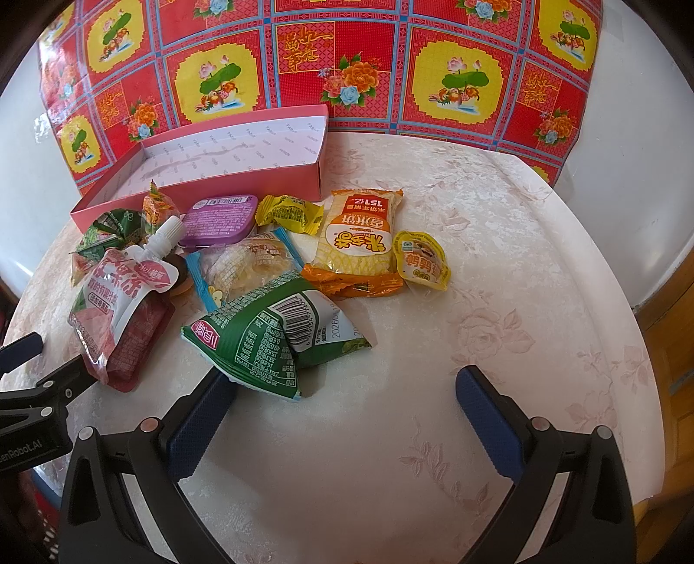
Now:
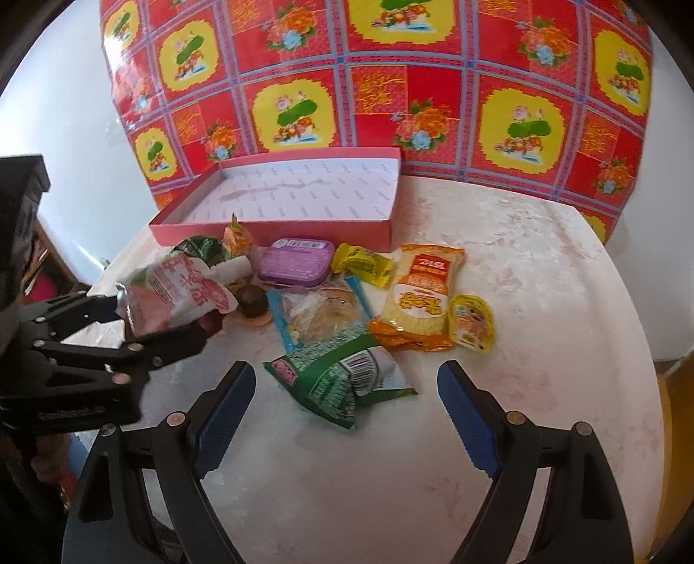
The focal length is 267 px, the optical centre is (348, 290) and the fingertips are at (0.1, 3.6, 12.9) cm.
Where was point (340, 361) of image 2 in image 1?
[268, 307]
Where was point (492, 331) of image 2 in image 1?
[446, 269]
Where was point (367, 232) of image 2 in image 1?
[293, 179]
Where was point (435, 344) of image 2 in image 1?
[383, 285]
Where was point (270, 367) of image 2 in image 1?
[189, 332]
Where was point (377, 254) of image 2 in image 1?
[306, 201]
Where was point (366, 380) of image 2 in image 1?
[303, 329]
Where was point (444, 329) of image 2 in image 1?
[391, 267]
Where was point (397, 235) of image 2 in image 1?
[327, 184]
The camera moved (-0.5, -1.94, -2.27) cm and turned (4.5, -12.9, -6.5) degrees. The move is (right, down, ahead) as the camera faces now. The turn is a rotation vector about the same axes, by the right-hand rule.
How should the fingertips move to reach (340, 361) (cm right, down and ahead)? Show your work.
In image 1: (268, 307)
Lens distortion: small
Corrected for the turn = (268, 307) rotated by (-4.5, 12.9, 6.5) degrees = (327, 322)
Parallax in y = 322 − 361 = -39 px
Pixels from centre = 322 − 290 = 32 px
Depth = (focal length × move down − pixels from centre × move ahead) ÷ parallax = (267 × (-1.94) − 32 × (-2.27)) ÷ (-39) = (-517.98 − (-72.64)) ÷ (-39) = -445.34 ÷ (-39) = 11.4 cm
Right of the camera = (x − centre x) × depth ÷ focal length = (340 − 348) × 11.4 ÷ 267 = -0.3 cm
Down from the camera = (y − centre y) × depth ÷ focal length = (361 − 290) × 11.4 ÷ 267 = 3.0 cm
Offset = (right, down, depth) − fingertips = (-0.3, 3.0, 11.4) − (0.1, 3.6, 12.9) = (-0.4, -0.6, -1.5) cm
If I closed now, would that point be between the fingertips? yes
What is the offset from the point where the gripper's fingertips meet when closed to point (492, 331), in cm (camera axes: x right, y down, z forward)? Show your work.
In image 1: (446, 269)
Lens distortion: too large to triangulate
Depth ≈ 14.7 cm
Right of the camera ≈ 9.0 cm
Down from the camera ≈ 2.5 cm
Offset = (right, down, depth) − fingertips = (9.0, 2.5, 14.7) − (0.1, 3.6, 12.9) = (8.9, -1.1, 1.8) cm
If I closed now, would that point be between the fingertips? no
